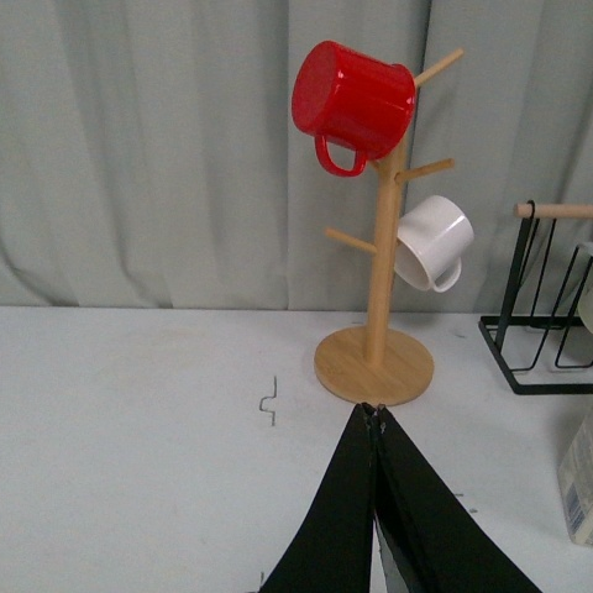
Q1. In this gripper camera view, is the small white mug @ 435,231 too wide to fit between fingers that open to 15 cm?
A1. no

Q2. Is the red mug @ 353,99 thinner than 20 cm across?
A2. yes

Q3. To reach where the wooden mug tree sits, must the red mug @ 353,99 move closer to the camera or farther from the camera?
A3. farther

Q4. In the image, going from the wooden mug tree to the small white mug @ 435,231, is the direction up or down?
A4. up

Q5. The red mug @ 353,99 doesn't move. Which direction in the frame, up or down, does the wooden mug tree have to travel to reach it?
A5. up

